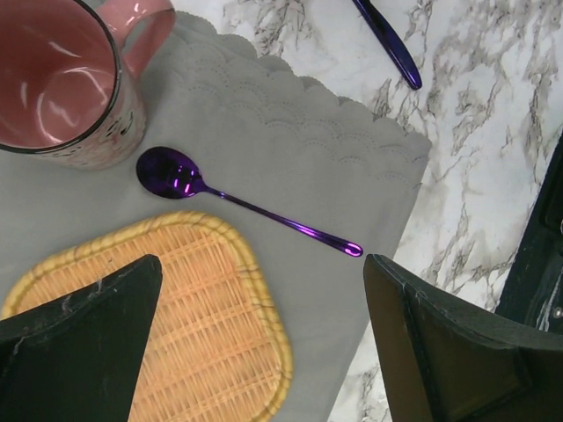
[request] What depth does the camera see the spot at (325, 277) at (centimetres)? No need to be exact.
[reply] About 35 centimetres.
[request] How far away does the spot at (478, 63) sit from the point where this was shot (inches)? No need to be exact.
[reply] Roughly 15 inches from the viewpoint.
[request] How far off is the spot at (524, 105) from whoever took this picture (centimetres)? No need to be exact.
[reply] The camera is 40 centimetres from the spot at (524, 105).
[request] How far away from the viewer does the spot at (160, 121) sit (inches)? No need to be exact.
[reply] Close to 12 inches.
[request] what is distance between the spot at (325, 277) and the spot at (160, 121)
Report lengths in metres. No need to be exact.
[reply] Straight line: 0.20 metres.
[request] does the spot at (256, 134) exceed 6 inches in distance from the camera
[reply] yep
